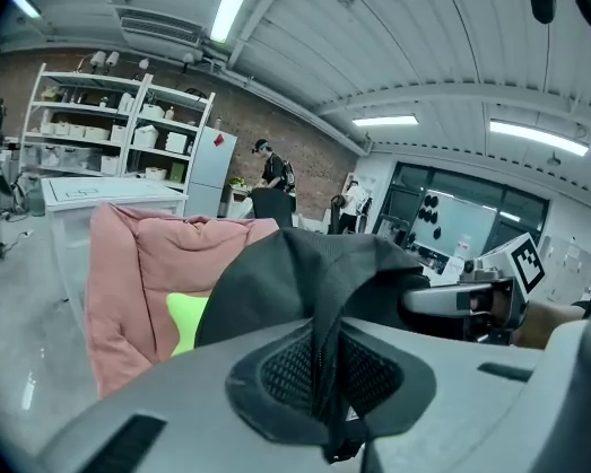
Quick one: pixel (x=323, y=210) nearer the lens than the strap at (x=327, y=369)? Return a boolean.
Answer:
false
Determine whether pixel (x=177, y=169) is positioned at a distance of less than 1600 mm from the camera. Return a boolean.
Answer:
false
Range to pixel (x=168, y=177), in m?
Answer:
2.509 m from the camera.
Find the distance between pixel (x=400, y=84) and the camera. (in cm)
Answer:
Somewhere near 167.1 cm.
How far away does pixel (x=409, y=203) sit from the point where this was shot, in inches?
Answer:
The camera is 144.4 in from pixel (x=409, y=203).
